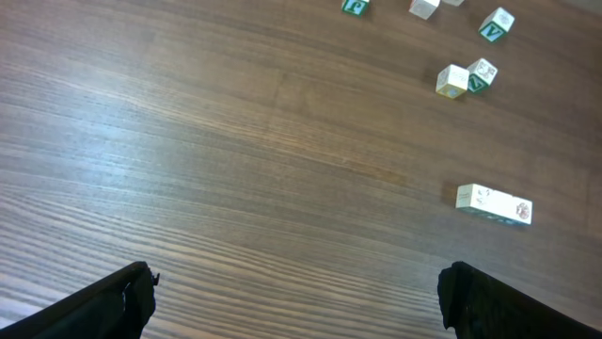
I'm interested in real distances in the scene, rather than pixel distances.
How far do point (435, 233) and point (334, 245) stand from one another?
137mm

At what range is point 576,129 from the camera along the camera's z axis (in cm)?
47.1

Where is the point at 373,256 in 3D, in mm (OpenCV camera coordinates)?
(86, 104, 368)

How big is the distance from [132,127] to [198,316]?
0.721 ft

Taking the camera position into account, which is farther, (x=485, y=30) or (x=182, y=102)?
(x=485, y=30)

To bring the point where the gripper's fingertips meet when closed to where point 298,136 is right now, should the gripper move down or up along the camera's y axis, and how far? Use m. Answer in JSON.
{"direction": "up", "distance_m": 0.076}

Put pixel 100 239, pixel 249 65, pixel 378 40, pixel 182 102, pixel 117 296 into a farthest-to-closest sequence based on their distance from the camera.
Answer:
pixel 378 40, pixel 249 65, pixel 182 102, pixel 100 239, pixel 117 296

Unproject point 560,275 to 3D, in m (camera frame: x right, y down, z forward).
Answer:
(0.352, 0.144, 0.413)

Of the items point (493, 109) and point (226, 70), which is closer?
point (226, 70)

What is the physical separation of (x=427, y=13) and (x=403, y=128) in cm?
18.4

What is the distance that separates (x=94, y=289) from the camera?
72mm

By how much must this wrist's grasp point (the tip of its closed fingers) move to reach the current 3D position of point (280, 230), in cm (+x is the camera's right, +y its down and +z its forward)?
(-2.4, 3.5, 25.7)

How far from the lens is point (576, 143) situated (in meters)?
0.465

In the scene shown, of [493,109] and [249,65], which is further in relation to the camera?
[493,109]

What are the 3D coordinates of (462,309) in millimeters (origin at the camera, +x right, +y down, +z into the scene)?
(46, 40, 87)

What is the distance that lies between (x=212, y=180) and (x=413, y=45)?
1.117ft

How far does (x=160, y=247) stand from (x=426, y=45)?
44.4 centimetres

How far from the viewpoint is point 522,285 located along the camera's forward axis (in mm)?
399

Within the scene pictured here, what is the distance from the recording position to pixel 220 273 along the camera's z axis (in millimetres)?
331

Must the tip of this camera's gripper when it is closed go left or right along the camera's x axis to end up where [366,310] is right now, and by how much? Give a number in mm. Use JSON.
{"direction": "right", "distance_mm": 75}

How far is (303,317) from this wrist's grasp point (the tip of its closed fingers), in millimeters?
275

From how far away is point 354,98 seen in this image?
0.406 metres

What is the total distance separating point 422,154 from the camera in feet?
1.342

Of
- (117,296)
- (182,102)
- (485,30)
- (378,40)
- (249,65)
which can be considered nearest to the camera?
(117,296)

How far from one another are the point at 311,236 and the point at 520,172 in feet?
1.050

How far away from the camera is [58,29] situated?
350 millimetres

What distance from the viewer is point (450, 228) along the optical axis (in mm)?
395
